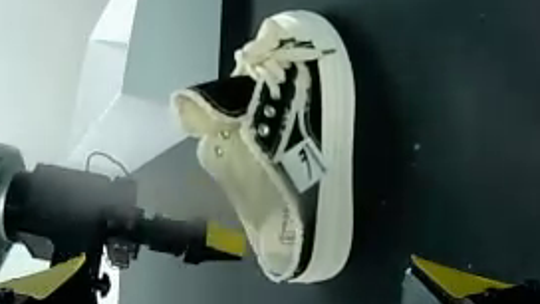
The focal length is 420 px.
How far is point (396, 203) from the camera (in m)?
0.304
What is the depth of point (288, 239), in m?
0.326
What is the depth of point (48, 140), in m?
1.692
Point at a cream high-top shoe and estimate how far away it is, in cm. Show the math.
Pixel: (290, 146)
Edge pixels: (220, 188), (353, 121)
Span in pixels = √((353 − 220)² + (188 − 121)²) = 149 px
Actual span ≈ 12.6 cm
Depth = focal length × actual span ÷ span in pixels = 420 × 12.6 ÷ 149 = 35.5 cm
